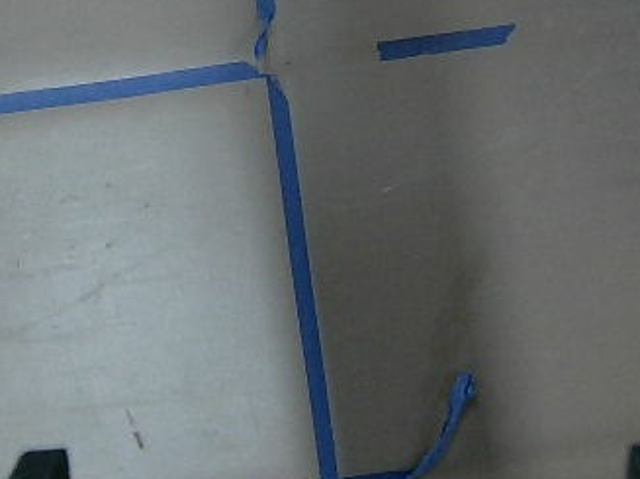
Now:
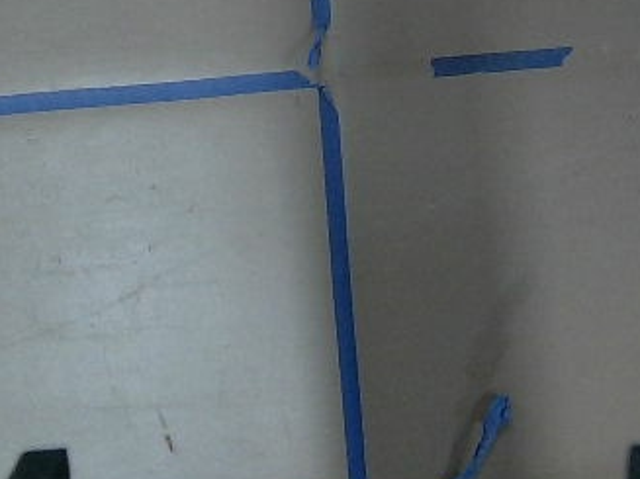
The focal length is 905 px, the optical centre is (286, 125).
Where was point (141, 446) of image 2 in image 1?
[111, 445]
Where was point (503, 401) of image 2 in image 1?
[468, 378]
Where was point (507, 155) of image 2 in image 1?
[458, 134]
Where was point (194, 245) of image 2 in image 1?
[152, 240]
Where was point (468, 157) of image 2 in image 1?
[419, 138]
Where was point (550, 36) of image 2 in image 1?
[494, 14]
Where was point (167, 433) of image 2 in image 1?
[135, 429]
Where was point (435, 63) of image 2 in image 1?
[382, 47]
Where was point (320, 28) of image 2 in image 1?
[265, 18]
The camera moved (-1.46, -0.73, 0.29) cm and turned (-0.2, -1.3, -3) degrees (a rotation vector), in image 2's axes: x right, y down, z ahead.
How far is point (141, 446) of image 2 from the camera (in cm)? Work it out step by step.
Same point in image 1: (111, 445)
Lens distortion: small
With the camera's turn undone = (111, 445) rotated by (0.2, 1.3, 3) degrees = (116, 431)
Shift in x = 116 - 141 = -25 px
Pixels from centre = 116 - 286 = -170 px
Depth = (focal length * move right - pixels from centre * move ahead) / shift = (905 * (-1.46) - (-170) * 0.29) / (-25) = (-1321.3 - (-49.3)) / (-25) = -1272 / (-25) = 50.9 cm
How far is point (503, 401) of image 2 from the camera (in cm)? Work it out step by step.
Same point in image 1: (468, 378)
Lens distortion: small
With the camera's turn undone = (468, 378) rotated by (0.2, 1.3, 3) degrees = (476, 386)
Shift in x = 476 - 503 = -27 px
Pixels from centre = 476 - 286 = 190 px
Depth = (focal length * move right - pixels from centre * move ahead) / shift = (905 * (-1.46) - 190 * 0.29) / (-27) = (-1321.3 - 55.1) / (-27) = -1376.4 / (-27) = 51.0 cm
